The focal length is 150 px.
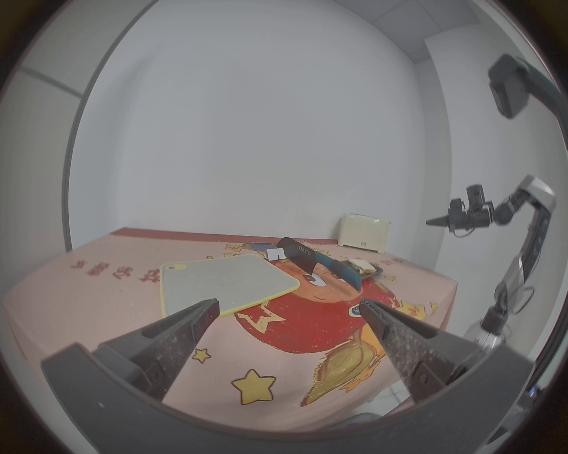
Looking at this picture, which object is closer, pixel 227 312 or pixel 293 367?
pixel 293 367

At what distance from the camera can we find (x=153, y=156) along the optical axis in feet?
1.551

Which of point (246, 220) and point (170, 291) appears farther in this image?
point (246, 220)

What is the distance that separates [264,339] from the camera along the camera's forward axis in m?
0.166

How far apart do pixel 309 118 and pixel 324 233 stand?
592 millimetres

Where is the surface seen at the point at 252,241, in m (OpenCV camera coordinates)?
(-0.126, 0.054, 0.602)

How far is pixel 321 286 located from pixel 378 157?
0.949 metres

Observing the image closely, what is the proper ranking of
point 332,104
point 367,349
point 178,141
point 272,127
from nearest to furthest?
point 367,349 → point 178,141 → point 272,127 → point 332,104

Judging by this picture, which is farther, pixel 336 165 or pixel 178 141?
pixel 336 165

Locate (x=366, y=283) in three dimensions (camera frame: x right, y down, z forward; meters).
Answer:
(0.204, 0.140, 0.346)

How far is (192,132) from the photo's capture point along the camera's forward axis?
51.1cm

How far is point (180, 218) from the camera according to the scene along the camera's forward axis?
22.03 inches

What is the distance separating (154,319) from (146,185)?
59.2 cm

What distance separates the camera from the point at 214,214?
0.605 metres

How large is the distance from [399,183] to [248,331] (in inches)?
50.68

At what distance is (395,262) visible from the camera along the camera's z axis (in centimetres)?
53.3

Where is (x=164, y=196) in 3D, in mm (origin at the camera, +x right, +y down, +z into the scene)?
(-485, -125, 522)

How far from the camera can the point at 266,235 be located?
0.698 m

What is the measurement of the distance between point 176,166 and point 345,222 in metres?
0.772

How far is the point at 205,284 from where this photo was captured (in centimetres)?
25.8

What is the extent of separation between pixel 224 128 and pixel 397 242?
4.542ft

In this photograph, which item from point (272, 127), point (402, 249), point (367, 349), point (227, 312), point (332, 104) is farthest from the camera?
point (402, 249)

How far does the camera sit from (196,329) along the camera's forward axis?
68 millimetres
